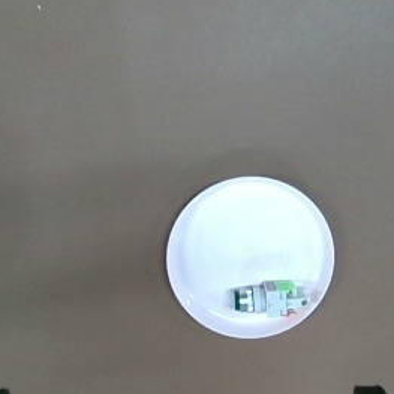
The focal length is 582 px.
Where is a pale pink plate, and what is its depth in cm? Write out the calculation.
Location: (218, 231)
Endpoints: (165, 258), (333, 258)
Size in the image = 333 − 165 = 168 px
Actual size ≈ 18.6 cm
Depth = focal length × actual size ÷ size in the image = 582 × 18.6 ÷ 168 = 64.4 cm
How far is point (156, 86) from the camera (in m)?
0.622
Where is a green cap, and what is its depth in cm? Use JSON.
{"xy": [273, 298], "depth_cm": 64.5}
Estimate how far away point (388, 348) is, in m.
0.678
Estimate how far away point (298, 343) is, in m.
0.675
